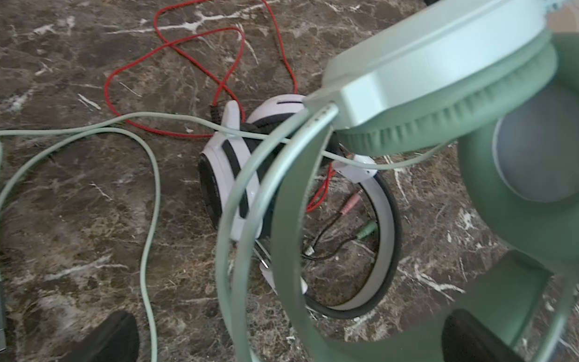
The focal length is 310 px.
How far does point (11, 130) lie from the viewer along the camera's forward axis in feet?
0.950

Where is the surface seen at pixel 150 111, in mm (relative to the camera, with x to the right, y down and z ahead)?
(-154, -73, 342)

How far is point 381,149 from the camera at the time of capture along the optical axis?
126 mm

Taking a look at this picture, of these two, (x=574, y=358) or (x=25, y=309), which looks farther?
(x=574, y=358)

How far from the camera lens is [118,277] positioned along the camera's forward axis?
0.280 m

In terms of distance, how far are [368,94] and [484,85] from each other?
0.130ft

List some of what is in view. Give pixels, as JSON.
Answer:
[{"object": "white-and-black over-ear headset", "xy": [232, 172]}, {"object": "pale green round cable", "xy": [157, 201]}, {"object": "mint-green headband", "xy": [377, 361]}]

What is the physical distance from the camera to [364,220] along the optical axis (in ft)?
1.277

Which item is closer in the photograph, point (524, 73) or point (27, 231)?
point (524, 73)

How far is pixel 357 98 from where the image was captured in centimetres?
11.8

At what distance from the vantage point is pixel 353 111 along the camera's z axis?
11.9 centimetres

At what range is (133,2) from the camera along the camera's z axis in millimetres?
384

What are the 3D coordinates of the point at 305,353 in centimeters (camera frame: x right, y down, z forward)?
(1.5, 15.1, 31.3)

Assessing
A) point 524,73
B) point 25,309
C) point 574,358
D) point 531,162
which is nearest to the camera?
point 524,73

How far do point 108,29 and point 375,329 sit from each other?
1.439 ft

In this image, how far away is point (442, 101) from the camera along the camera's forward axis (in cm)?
11.2

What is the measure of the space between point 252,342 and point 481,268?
1.024 ft

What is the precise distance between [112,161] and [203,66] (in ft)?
0.505
